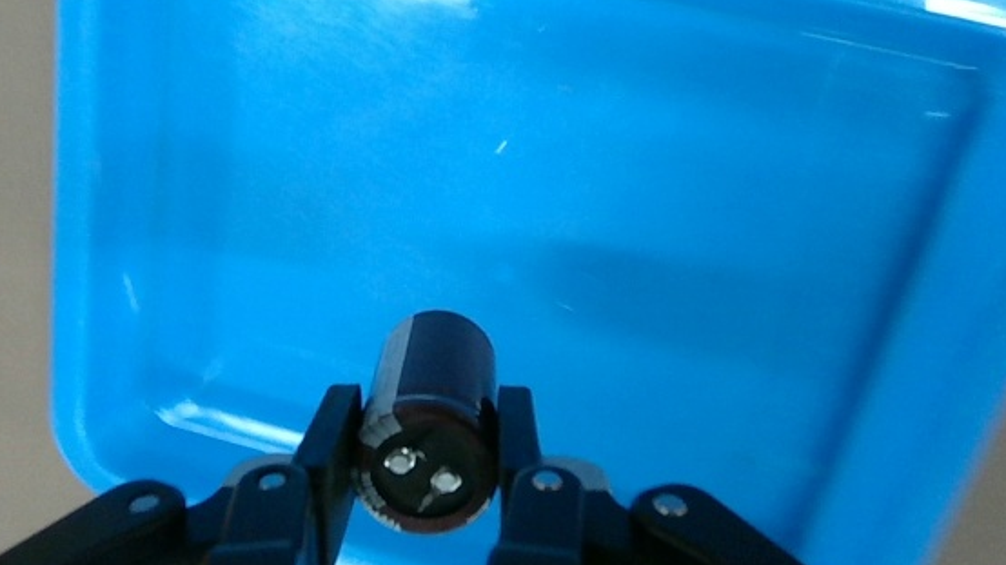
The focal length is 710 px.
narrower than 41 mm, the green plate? No green plate in view.
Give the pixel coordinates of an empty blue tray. 574,160
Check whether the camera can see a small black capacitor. Yes.
